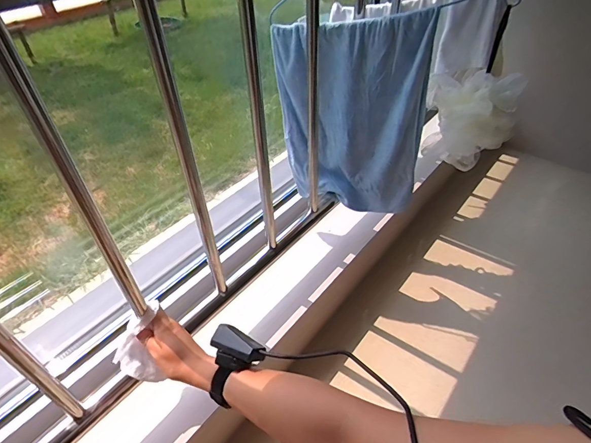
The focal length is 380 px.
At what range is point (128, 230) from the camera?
216.9cm

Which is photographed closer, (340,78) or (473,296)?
(340,78)

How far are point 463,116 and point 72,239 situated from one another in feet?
7.393

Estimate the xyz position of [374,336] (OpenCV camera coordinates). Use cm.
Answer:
(18.1, 26.2, 86.7)

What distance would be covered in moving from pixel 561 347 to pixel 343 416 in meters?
0.862

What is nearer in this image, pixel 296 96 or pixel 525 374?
pixel 296 96

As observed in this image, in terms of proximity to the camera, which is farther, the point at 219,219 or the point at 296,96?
the point at 219,219

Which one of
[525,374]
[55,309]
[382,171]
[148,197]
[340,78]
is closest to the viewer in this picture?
[340,78]

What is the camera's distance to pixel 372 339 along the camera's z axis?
2.855ft

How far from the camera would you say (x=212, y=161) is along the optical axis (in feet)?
8.382

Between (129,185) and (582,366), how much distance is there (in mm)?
2662

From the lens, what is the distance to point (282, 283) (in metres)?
0.897

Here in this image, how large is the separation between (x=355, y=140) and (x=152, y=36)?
17.67 inches

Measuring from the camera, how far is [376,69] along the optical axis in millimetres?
638

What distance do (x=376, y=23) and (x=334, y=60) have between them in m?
0.086

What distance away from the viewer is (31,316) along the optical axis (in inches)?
70.07

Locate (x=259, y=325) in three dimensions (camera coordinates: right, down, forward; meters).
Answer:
(-0.070, 0.205, 0.744)

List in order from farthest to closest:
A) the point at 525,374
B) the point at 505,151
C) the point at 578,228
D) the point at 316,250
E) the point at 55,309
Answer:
1. the point at 55,309
2. the point at 505,151
3. the point at 578,228
4. the point at 525,374
5. the point at 316,250

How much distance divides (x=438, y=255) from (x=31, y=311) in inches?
72.56

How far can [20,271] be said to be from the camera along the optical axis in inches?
80.82

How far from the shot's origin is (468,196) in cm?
122.6

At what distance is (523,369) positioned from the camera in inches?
39.18

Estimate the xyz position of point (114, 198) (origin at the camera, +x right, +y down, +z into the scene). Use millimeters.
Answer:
(-1227, -153, 2566)
